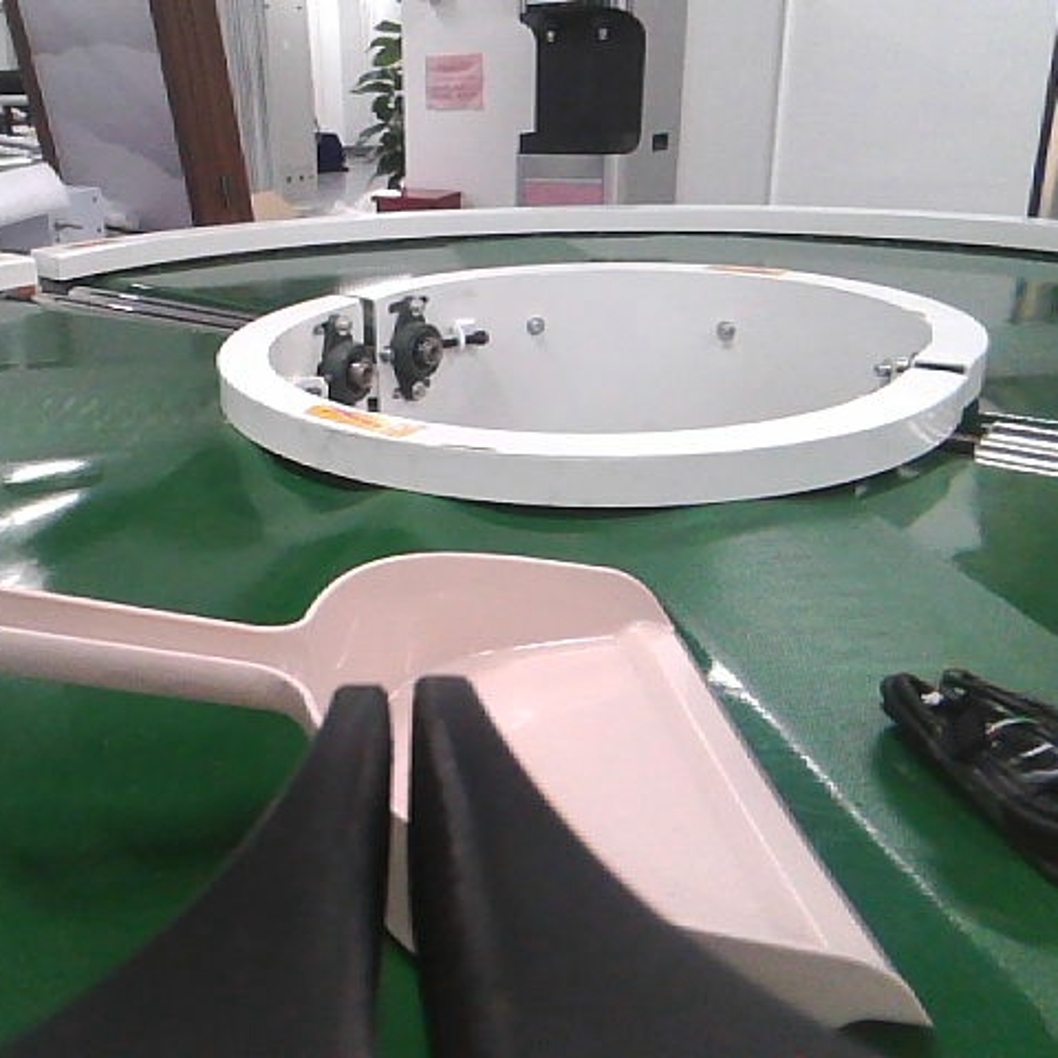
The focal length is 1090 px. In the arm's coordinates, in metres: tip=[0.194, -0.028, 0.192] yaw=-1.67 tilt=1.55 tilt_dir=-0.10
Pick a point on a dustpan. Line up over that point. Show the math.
Dustpan: pixel (602, 730)
Spot straight below the gripper: below the picture
Error right in the picture ~ 0.079 m
Error up in the picture ~ 0.248 m
Picture right, in the arm's axes = (cos(yaw), sin(yaw)) = (cos(-1.67), sin(-1.67)) = (-0.099, -0.995)
Picture up, in the arm's axes = (-sin(yaw), cos(yaw)) = (0.995, -0.099)
Move = error right * picture right + error up * picture up = 0.079 * (-0.099, -0.995) + 0.248 * (0.995, -0.099) = (0.239, -0.103) m
New position = tip + move = (0.194, -0.028) + (0.239, -0.103) = (0.433, -0.131) m
Distance to move = sqrt(0.239**2 + (-0.103)**2) = 0.260 m
Lined up before moving (within 0.02 m)? 0.260 >= 0.02, so no
